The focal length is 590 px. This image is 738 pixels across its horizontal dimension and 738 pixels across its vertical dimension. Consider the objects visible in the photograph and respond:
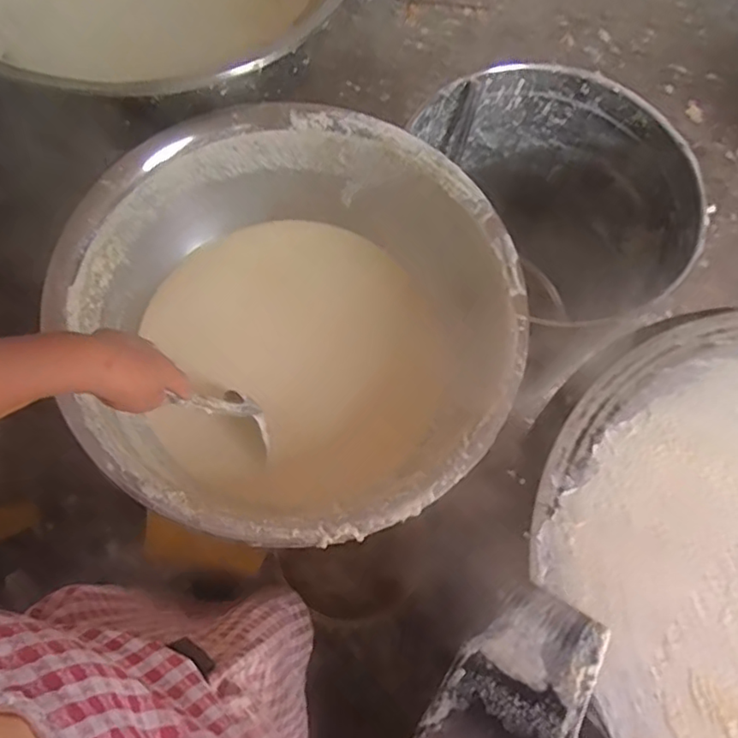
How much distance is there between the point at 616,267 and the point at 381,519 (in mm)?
904

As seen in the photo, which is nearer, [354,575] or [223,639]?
[223,639]

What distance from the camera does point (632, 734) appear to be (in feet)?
1.719

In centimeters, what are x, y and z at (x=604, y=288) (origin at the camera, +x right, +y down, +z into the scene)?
(48.7, -16.2, 129.5)

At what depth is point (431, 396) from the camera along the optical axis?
0.772 m

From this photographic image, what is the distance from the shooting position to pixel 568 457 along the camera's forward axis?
62.0 cm

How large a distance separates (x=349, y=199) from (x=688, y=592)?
0.643m

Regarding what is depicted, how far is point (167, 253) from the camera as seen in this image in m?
0.819

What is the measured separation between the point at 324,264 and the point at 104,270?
1.016ft

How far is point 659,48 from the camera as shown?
6.276ft

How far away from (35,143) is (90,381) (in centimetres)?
107.3

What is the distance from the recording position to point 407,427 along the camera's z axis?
2.518 feet

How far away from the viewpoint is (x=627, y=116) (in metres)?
1.135

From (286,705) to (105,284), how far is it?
550 mm

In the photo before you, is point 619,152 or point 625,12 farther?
point 625,12

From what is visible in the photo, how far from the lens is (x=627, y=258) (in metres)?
1.253

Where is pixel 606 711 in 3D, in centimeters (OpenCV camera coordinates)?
(21.4, 31.1, 52.9)

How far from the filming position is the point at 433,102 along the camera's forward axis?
108.1 cm

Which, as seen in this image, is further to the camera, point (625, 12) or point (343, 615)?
point (625, 12)

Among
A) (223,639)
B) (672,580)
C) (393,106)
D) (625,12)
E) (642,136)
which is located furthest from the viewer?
(625,12)

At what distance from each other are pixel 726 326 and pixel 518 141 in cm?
71.5

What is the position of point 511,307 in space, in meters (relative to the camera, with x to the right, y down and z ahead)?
(0.166, -0.070, 0.722)

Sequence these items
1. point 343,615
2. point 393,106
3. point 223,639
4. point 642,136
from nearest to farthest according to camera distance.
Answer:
point 223,639 < point 343,615 < point 642,136 < point 393,106
